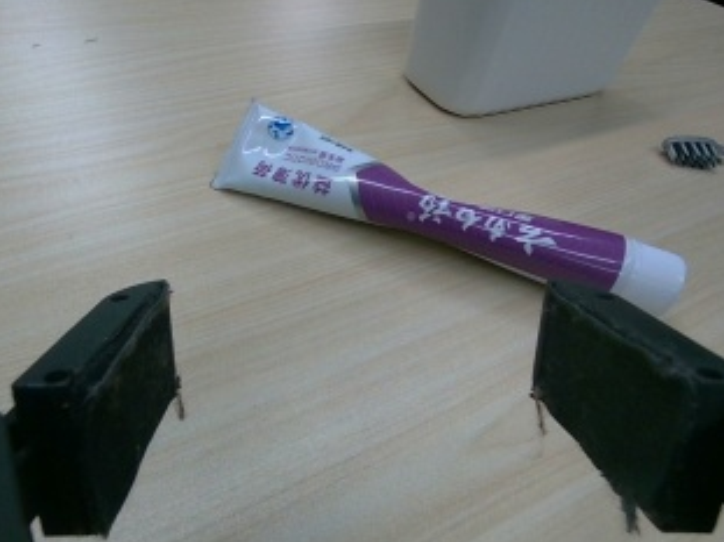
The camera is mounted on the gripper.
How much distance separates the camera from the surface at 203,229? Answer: 212 millimeters.
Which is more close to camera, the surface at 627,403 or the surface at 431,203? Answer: The surface at 627,403.
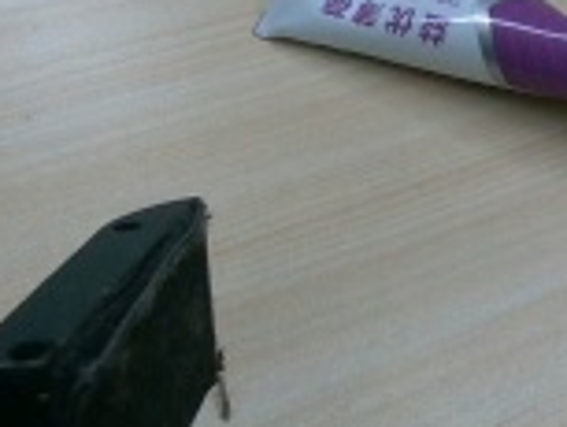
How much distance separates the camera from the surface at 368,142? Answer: 207 millimeters.
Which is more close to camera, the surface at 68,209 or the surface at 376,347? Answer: The surface at 376,347.
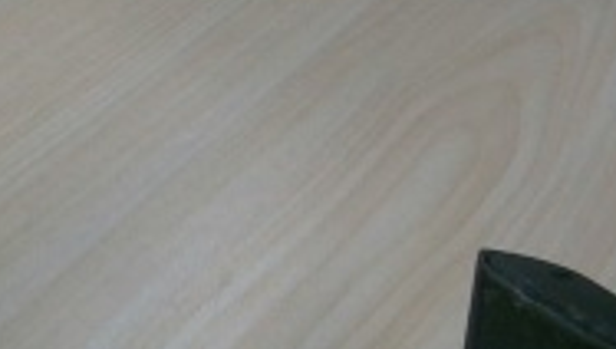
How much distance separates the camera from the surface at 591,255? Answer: 180 millimeters.
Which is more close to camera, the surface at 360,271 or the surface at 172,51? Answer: The surface at 360,271.
